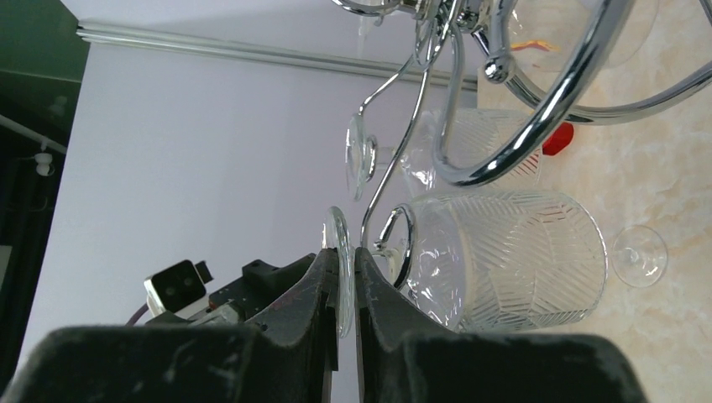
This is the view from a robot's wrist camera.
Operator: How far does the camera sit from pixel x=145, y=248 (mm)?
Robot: Approximately 777 mm.
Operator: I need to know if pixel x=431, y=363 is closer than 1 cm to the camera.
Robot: No.
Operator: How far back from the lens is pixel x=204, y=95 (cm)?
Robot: Approximately 84.4 cm.
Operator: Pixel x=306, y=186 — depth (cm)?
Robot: Approximately 85.0 cm.
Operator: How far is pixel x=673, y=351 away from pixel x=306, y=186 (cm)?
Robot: Approximately 68.2 cm.
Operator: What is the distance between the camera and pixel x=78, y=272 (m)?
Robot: Approximately 0.753 m.
